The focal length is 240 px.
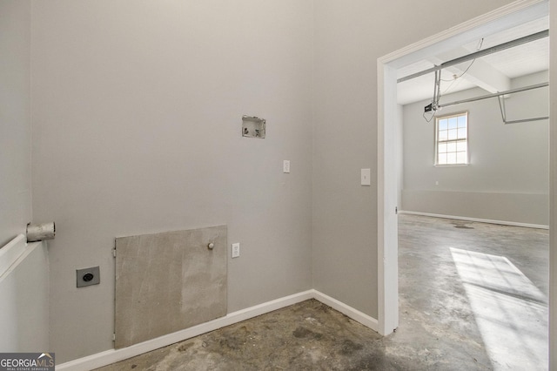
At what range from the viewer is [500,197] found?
6.02 m

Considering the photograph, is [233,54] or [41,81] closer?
[41,81]

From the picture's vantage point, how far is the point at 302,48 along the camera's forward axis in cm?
234

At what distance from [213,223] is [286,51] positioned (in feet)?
5.45

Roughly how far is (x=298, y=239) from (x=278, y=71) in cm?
155

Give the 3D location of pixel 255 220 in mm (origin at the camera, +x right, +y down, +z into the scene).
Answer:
(-196, 300, 2070)

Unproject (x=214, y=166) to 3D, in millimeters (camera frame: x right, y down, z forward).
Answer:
(-491, -144, 1864)

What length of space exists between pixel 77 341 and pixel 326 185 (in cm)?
204

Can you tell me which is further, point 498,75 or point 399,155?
point 399,155

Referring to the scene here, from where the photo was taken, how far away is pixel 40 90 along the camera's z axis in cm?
133

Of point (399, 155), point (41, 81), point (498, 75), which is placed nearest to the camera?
point (41, 81)

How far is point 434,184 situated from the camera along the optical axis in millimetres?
7461

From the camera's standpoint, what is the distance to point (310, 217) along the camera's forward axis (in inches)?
94.3

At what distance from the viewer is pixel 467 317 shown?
2.02 metres

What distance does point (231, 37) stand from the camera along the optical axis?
1.93 metres

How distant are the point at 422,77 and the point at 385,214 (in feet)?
17.8

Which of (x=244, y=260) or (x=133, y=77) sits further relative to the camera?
(x=244, y=260)

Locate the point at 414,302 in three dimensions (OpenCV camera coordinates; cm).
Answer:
(128, 110, 229)

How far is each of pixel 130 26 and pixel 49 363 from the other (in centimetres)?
196

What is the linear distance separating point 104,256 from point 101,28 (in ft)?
4.56

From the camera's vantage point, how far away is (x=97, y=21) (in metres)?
1.46

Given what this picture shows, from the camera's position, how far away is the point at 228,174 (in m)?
1.93

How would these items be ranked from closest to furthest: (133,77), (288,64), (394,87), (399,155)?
(133,77) < (394,87) < (288,64) < (399,155)
